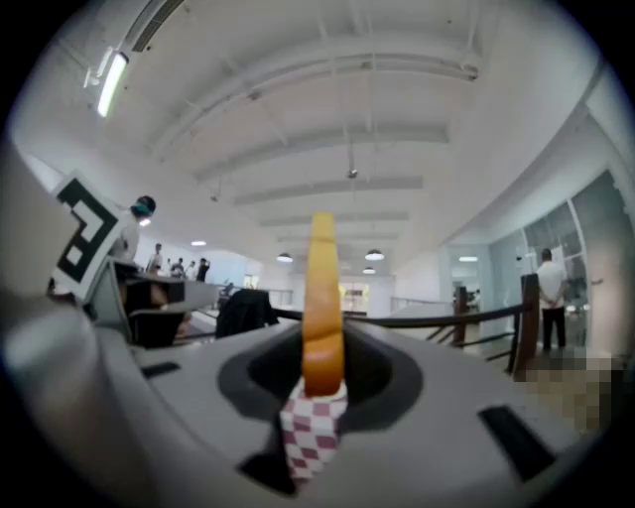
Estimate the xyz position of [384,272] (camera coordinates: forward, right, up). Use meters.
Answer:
(6.551, 2.918, -1.016)

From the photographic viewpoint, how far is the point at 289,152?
236.6cm

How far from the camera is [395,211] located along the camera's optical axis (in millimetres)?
4025

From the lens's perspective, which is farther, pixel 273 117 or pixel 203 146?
pixel 203 146

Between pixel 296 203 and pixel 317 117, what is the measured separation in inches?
101.42

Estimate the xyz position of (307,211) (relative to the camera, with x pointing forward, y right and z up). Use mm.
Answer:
(4625, -445, 1220)

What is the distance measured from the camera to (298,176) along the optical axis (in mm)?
3227

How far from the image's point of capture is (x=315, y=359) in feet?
0.253

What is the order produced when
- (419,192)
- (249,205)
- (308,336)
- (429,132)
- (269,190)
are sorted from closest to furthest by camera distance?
1. (308,336)
2. (429,132)
3. (419,192)
4. (269,190)
5. (249,205)

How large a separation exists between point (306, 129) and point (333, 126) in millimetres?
457

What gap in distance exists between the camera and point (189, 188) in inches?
118.42

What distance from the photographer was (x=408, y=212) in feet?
12.982

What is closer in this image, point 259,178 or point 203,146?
point 203,146

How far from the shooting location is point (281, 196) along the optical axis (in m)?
3.834

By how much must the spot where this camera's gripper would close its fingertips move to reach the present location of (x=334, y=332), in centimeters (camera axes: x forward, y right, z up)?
(-1.9, 1.6, 0.1)

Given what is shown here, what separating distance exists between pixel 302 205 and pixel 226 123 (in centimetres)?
281.9

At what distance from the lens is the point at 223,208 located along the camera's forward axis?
4.121 metres

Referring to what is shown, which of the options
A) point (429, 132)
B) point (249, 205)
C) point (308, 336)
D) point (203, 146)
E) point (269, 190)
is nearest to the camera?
point (308, 336)

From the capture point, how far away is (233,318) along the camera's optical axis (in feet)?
2.975

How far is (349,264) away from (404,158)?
203.99 inches

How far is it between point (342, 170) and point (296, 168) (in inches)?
39.68

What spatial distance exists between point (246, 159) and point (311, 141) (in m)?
1.397

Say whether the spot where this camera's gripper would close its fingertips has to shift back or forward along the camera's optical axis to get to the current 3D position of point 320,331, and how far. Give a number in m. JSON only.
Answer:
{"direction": "back", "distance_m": 0.020}

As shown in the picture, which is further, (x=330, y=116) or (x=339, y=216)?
(x=339, y=216)

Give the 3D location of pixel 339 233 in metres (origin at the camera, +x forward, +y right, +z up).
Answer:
(5.515, 0.696, 0.624)

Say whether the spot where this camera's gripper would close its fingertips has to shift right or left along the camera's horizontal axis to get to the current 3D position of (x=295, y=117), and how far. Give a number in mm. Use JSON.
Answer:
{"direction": "left", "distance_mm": 392}

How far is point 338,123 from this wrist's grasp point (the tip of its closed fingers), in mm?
2724
